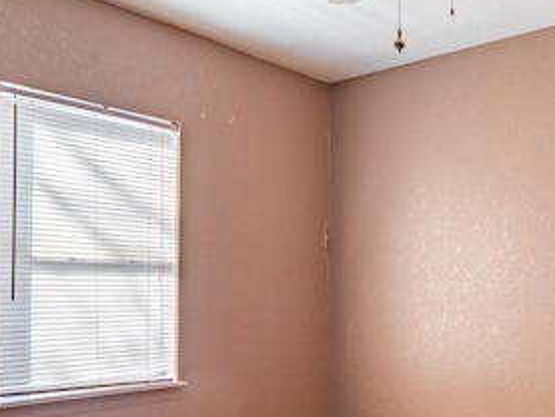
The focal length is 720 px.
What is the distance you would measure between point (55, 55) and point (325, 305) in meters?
1.85

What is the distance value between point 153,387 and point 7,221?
2.92 feet

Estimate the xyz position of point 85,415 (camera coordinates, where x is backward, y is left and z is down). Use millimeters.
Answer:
(-2834, 751, 820)

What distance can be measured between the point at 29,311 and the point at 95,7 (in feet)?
4.06

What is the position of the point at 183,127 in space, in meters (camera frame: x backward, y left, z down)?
(-3.32, 0.41, -0.35)

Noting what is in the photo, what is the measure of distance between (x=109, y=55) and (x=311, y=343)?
1.74 m

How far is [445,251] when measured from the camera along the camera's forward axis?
11.2 feet

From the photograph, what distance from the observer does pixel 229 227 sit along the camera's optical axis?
3461 millimetres

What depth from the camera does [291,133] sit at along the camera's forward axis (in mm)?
3821

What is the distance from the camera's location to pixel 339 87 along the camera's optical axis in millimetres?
4032

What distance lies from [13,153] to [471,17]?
191cm

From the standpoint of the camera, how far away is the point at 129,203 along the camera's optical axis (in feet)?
10.1

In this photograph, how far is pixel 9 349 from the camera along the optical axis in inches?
105

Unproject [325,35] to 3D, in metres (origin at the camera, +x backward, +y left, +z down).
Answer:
(-3.36, -0.23, -0.77)

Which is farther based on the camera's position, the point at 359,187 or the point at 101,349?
the point at 359,187

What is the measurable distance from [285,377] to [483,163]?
1.45 m

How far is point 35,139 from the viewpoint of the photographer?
2842mm

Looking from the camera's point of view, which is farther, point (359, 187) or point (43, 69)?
point (359, 187)

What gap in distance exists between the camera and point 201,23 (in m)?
3.29

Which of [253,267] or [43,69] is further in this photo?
[253,267]

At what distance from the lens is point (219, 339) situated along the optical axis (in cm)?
336
